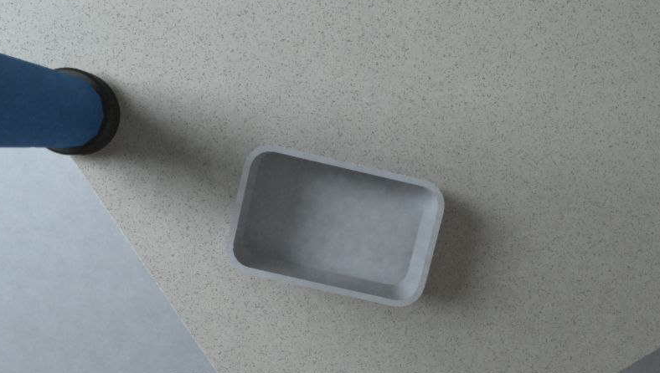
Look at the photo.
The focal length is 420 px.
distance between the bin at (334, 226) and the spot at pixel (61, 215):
120.1 cm
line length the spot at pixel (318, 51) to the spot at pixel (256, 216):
19.0 cm
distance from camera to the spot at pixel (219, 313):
46.8 cm
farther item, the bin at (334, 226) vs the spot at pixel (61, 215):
the spot at pixel (61, 215)
